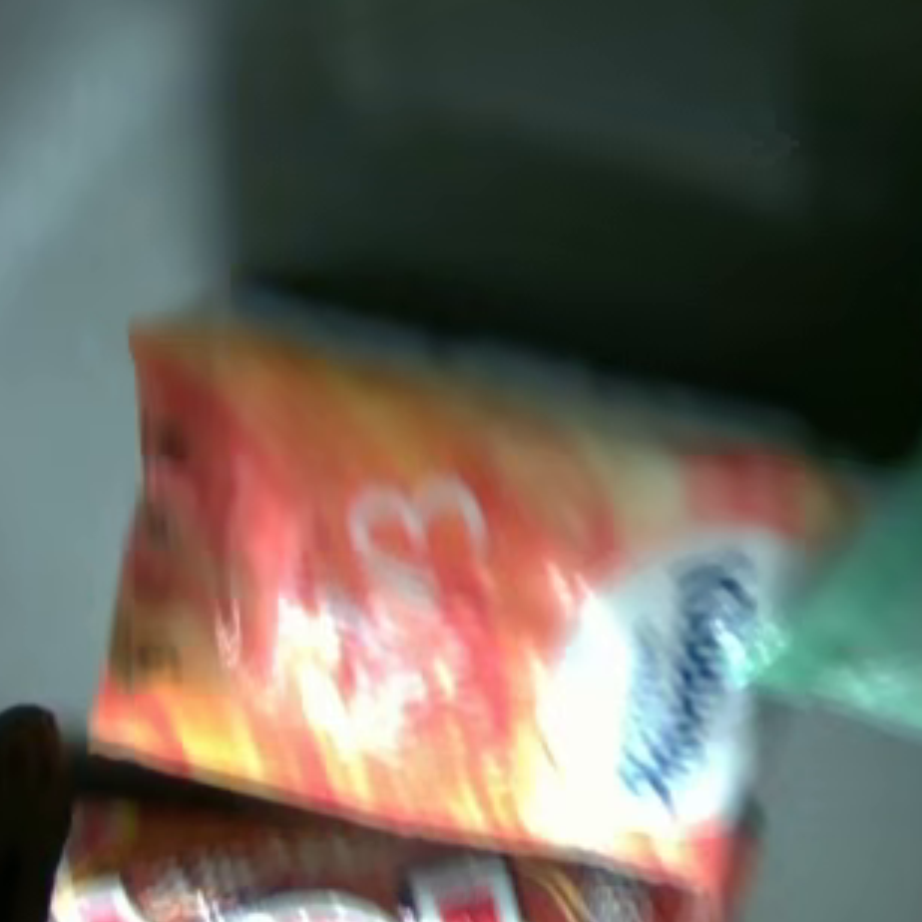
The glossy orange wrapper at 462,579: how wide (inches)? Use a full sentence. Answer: The glossy orange wrapper at 462,579 is approximately 2.5 in in width.
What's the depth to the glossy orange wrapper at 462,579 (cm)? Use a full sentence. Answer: In camera coordinates, the glossy orange wrapper at 462,579 has a depth of 9.6 cm.
